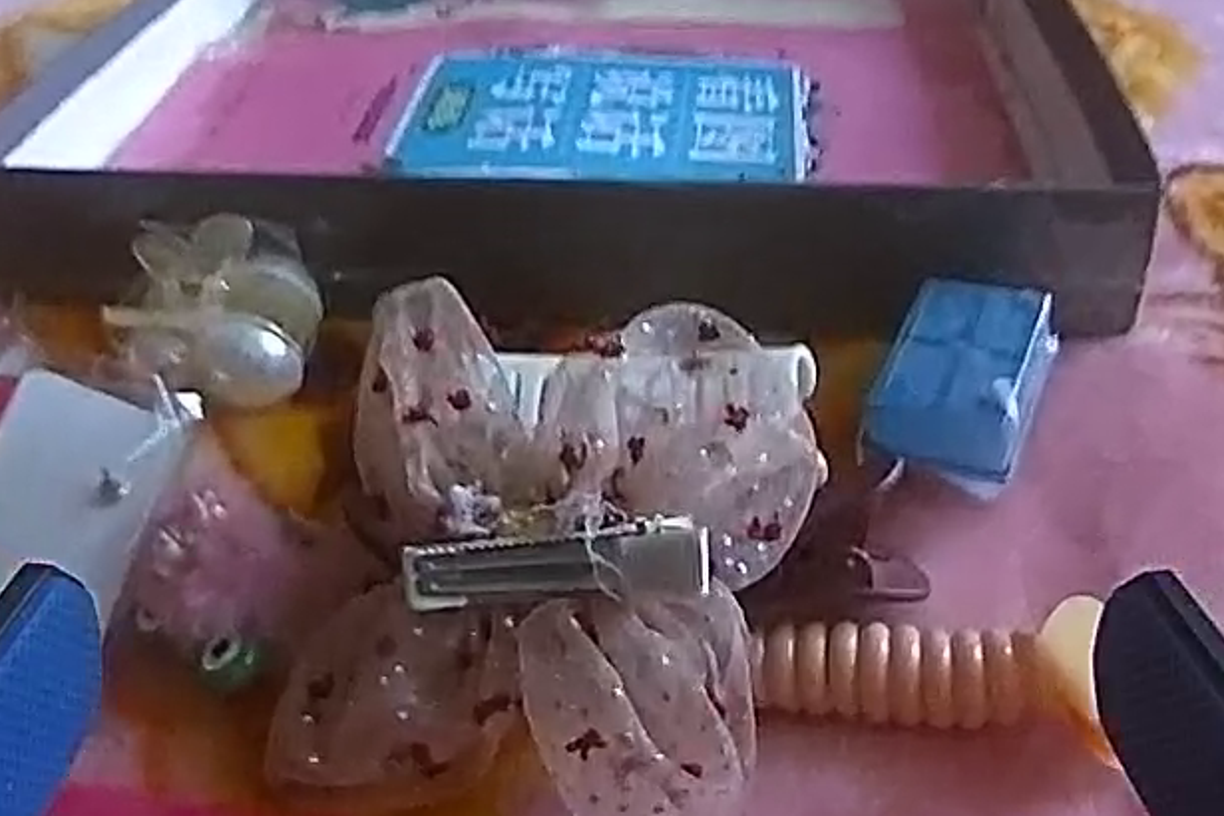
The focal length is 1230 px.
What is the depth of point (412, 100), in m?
0.391
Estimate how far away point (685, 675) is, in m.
0.177
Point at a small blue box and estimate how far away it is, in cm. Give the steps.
Location: (970, 357)
Edge pixels: (890, 350), (1037, 401)
Size in the image = √((1037 − 890)² + (401 − 350)²) = 156 px
Real size ≈ 3.2 cm
Depth = focal length × real size / size in the image = 1230 × 3.2 / 156 = 25.2 cm
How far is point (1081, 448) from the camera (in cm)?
24.3
